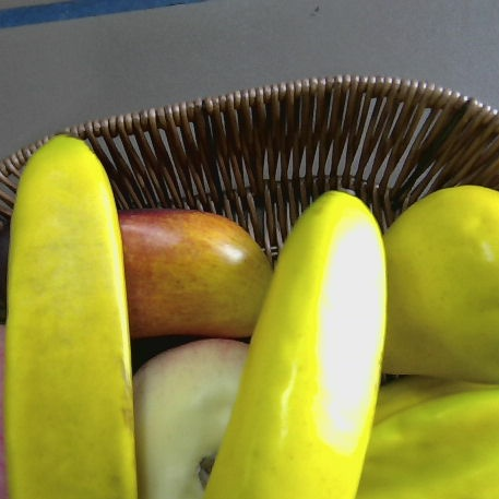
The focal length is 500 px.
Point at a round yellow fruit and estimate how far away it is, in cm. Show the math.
Pixel: (466, 251)
Opposite edges: (466, 186), (466, 379)
Size in pixels = 379 - 186 = 193 px
Real size ≈ 7.1 cm
Distance from the camera = focal length * real size / size in pixels = 500 * 7.1 / 193 = 18.4 cm
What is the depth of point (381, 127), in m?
0.218
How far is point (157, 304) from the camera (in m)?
0.195
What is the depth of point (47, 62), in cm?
26.5
